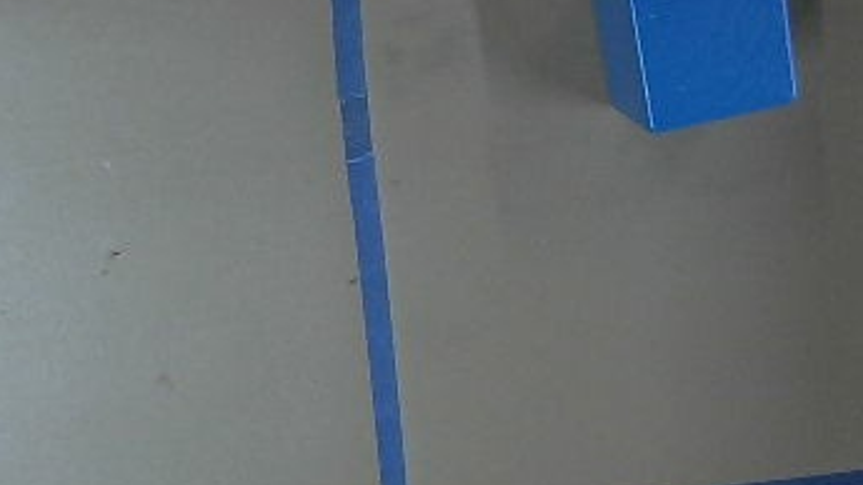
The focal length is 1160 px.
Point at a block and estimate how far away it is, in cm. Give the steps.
Location: (696, 46)
Edges: (604, 53), (789, 22)
Span in pixels = sqrt((789 - 604)^2 + (53 - 22)^2) = 188 px
Real span: about 6.1 cm
Depth = focal length * real span / span in pixels = 1160 * 6.1 / 188 = 37.6 cm
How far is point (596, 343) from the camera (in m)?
0.446
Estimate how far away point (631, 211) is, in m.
0.432
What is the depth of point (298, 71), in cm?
41.3
